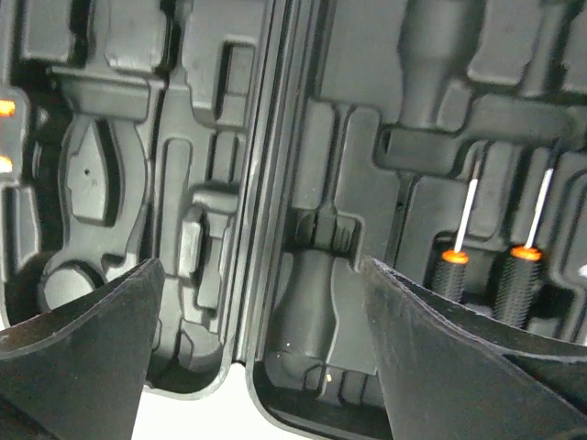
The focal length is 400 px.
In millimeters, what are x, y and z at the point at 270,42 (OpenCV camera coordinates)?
(-11, -81, 180)

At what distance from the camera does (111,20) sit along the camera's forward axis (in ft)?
0.626

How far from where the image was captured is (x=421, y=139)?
199 mm

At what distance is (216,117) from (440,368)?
0.155 metres

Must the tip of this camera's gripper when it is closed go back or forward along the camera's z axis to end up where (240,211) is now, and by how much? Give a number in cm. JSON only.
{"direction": "forward", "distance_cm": 4.1}

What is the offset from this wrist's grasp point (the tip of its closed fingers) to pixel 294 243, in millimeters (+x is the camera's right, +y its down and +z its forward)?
(13, -5, 62)

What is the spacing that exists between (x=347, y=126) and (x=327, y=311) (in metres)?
0.096

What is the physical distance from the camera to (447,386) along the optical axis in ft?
0.270

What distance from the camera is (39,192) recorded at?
0.212 meters

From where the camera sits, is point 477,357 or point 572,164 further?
point 572,164

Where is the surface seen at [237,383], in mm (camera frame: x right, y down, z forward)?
(-35, 100, 240)

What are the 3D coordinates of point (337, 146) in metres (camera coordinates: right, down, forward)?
(0.021, -0.035, 0.192)

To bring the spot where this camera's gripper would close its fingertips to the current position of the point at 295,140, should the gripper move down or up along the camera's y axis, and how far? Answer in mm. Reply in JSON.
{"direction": "up", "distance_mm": 55}

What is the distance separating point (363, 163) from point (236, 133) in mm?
70

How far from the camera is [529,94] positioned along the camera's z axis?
0.610 ft

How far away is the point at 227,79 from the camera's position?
19.5 centimetres

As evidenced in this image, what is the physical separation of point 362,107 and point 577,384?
0.154 meters

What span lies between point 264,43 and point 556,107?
137 mm

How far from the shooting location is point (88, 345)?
84 mm

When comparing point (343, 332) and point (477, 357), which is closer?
point (477, 357)

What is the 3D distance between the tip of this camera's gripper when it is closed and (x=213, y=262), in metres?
0.068

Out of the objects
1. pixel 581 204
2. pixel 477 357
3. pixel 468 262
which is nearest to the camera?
pixel 477 357

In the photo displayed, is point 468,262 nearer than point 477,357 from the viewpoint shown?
No

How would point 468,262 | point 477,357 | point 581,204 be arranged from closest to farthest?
point 477,357
point 581,204
point 468,262

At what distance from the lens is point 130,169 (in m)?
0.218

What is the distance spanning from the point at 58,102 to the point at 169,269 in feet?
0.369

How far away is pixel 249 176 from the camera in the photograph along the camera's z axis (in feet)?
0.621
